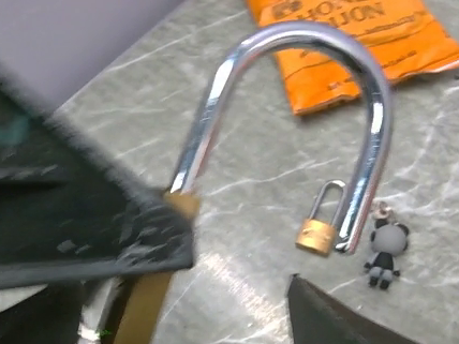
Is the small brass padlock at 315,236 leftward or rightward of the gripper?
The small brass padlock at 315,236? right.
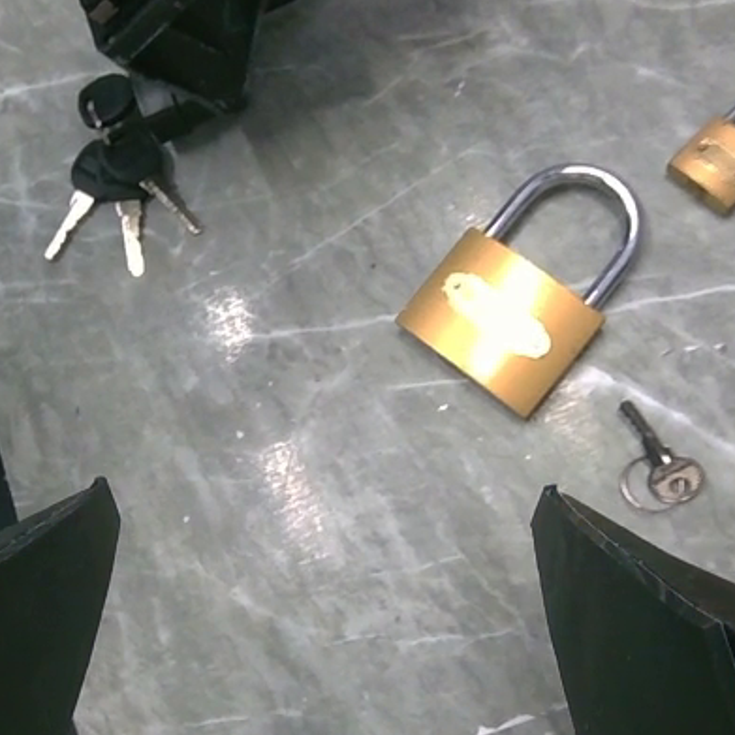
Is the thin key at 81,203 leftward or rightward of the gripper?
The thin key at 81,203? left.
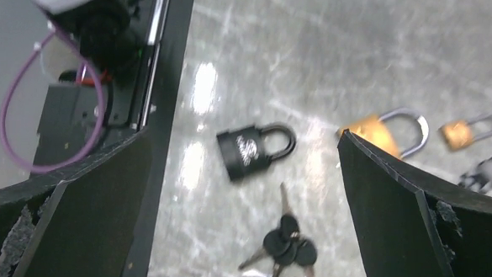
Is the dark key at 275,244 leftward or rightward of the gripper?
The dark key at 275,244? right.
